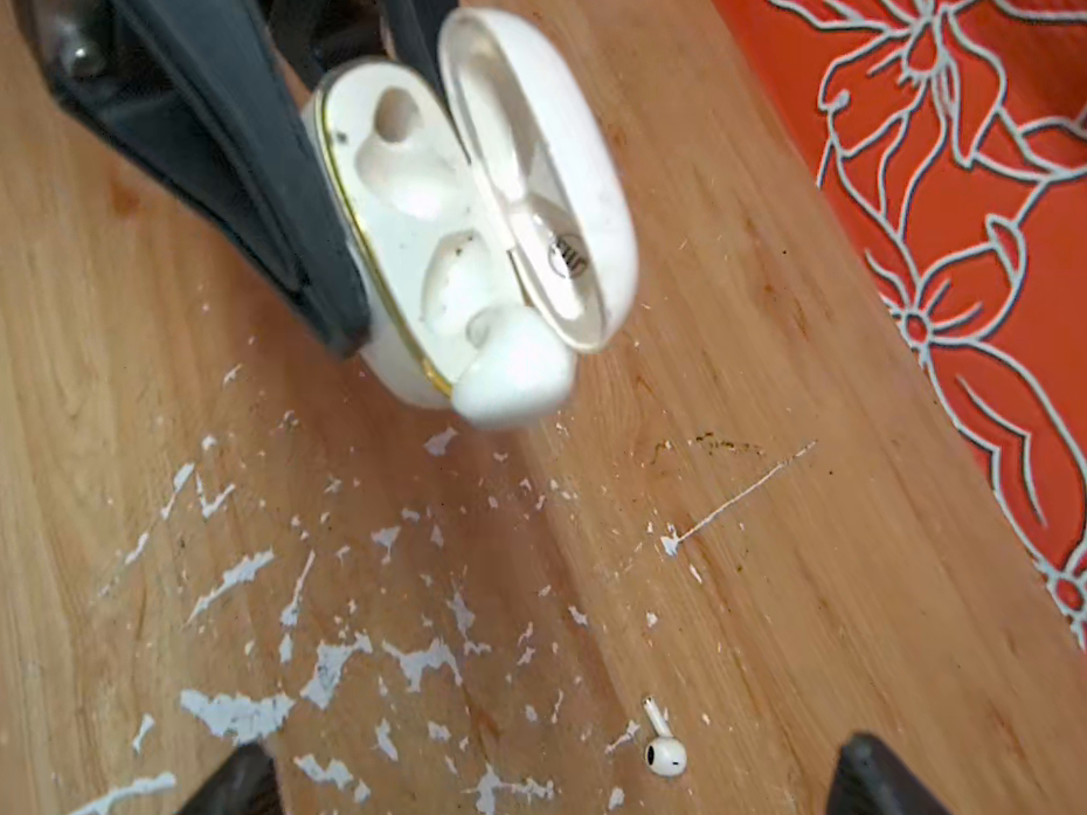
**Question:** Which object is larger in real-world size, the pale earbud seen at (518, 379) or the charging case seen at (494, 248)?
**Answer:** The charging case.

**Question:** Answer up or down. In the frame, which way is the pale earbud from the charging case seen at (494, 248)?
**Answer:** Down.

